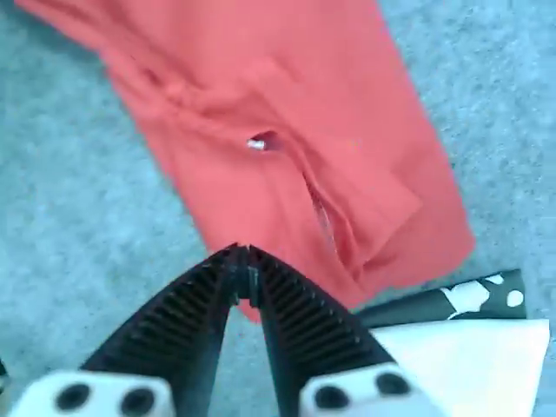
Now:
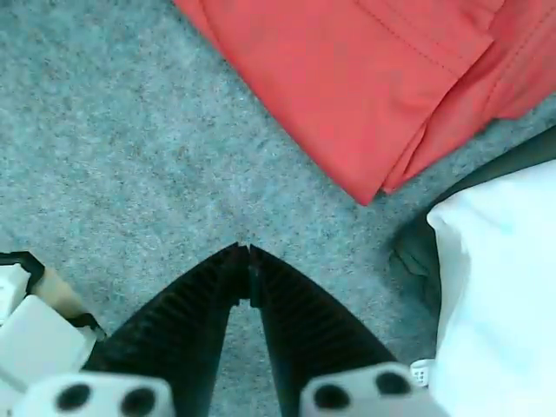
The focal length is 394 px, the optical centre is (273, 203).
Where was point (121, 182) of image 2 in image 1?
[65, 258]
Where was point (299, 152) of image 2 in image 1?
hidden
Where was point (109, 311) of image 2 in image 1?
[21, 363]
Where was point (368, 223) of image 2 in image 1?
hidden
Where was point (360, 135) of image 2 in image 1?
hidden
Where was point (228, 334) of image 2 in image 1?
hidden
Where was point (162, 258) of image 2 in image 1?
[85, 327]
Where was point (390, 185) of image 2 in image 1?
hidden
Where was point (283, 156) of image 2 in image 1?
hidden
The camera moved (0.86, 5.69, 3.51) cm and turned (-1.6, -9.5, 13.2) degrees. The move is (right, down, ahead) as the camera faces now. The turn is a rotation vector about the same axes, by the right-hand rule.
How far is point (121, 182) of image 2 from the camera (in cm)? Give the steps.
Same point in image 1: (65, 258)
Lens distortion: small
With the camera's turn undone = (65, 258) rotated by (1.6, 9.5, -13.2) degrees = (158, 279)
Parallax in y = 279 - 182 = 97 px
Pixels from centre = 279 - 203 = 76 px
Depth = (focal length × move down - pixels from centre × move ahead) / parallax = (394 × 5.69 - 76 × 3.51) / 97 = (2241.86 - 266.76) / 97 = 1975.1 / 97 = 20.4 cm
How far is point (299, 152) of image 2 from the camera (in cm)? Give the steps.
Same point in image 1: hidden, so can't triangulate
Estimated depth ≈ 19.5 cm
